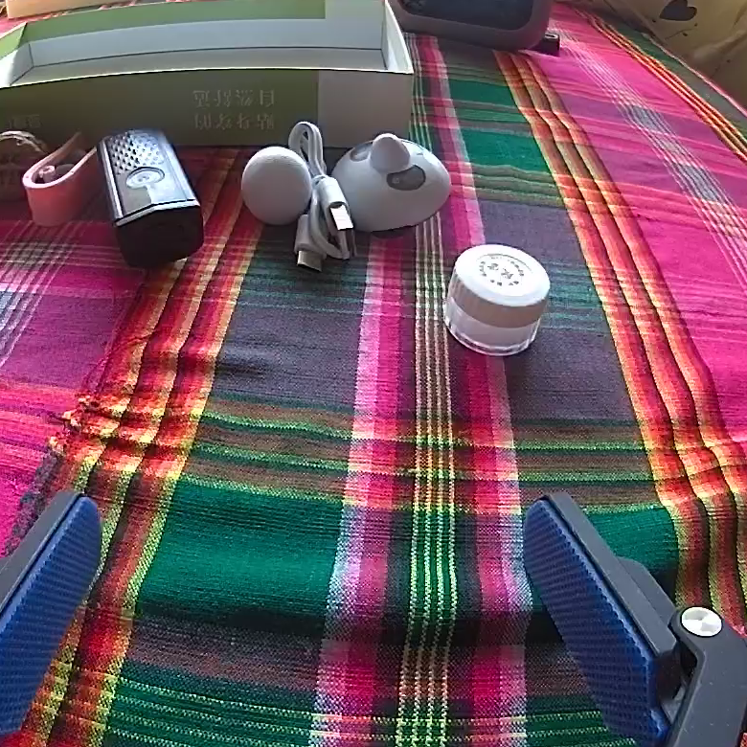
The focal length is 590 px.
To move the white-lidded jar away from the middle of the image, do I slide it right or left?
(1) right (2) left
(1) right

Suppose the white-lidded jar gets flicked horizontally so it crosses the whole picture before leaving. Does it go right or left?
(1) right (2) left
(2) left

